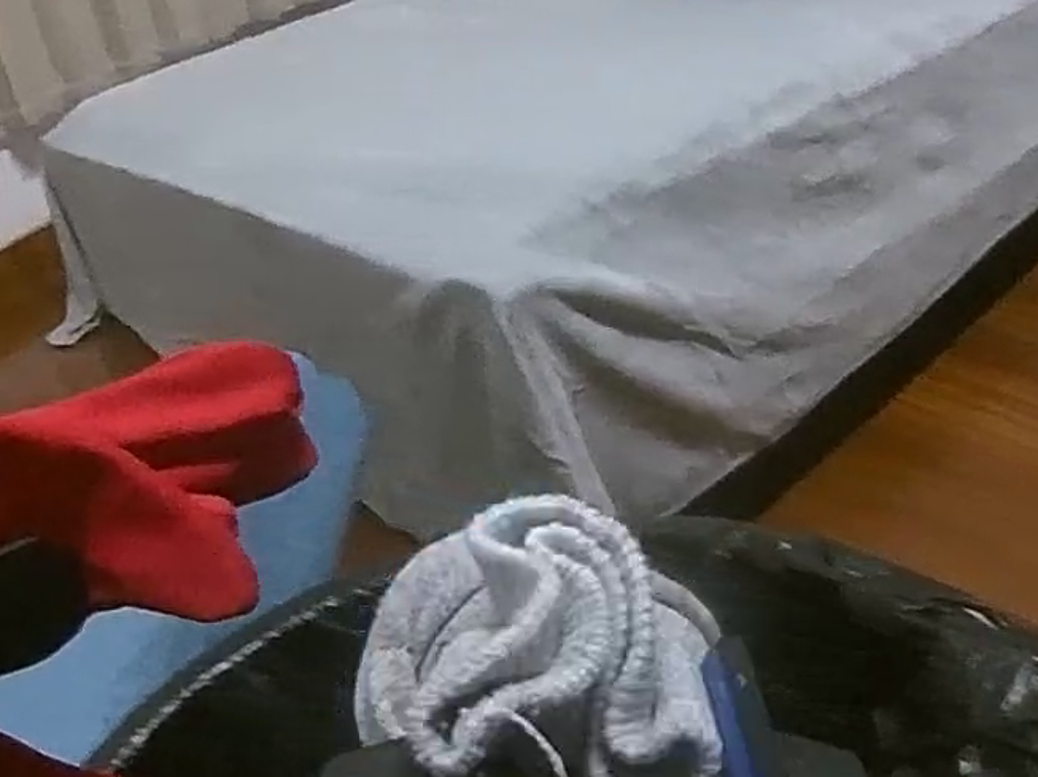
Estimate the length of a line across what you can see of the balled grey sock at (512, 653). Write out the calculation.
Physical span ≈ 4.0 cm
Opposite edges: (369, 629), (707, 686)
Span in the image = √((707 − 369)² + (686 − 629)²) = 343 px
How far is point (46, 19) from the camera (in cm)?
214.5
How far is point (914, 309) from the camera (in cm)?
117.6
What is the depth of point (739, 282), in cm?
94.2
